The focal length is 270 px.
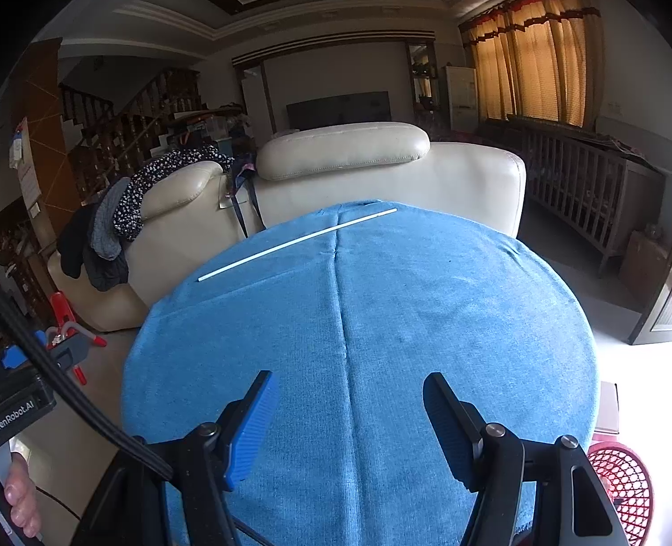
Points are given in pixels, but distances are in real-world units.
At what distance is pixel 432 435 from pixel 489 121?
14.306ft

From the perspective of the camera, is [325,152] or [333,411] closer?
[333,411]

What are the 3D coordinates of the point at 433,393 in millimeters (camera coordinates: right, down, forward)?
(39, 48, 97)

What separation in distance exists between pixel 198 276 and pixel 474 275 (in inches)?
24.67

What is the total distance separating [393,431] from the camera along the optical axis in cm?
25.5

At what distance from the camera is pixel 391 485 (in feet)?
0.666

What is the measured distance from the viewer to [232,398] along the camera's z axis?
321 millimetres

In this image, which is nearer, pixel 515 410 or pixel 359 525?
pixel 359 525

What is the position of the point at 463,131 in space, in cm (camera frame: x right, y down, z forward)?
(199.8, -234.6, 365.7)

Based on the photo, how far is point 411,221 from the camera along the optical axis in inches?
27.54

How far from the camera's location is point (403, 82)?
370.5cm

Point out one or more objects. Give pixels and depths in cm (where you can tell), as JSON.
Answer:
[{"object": "wooden crib", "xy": [580, 184]}, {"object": "red mesh basket", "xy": [624, 487]}, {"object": "cloth", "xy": [388, 322], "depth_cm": 40.1}]

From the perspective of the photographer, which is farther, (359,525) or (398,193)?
(398,193)

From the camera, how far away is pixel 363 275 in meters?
0.515

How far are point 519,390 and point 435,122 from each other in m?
4.869

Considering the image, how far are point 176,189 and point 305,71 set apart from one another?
425.3cm

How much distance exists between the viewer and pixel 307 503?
197 millimetres

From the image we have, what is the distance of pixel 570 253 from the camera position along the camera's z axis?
4.831 feet
